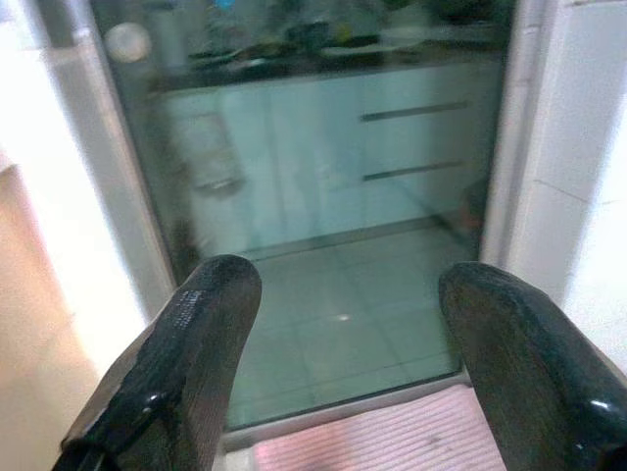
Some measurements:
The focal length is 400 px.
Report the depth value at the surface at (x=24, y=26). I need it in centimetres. 38.9 centimetres
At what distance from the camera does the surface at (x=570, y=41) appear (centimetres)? 59.8 centimetres
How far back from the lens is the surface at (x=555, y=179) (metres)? 0.696 metres
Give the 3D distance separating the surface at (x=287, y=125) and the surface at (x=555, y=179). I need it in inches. 20.1 inches
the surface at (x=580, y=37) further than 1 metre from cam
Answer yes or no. No
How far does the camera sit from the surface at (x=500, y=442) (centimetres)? 7.3 centimetres
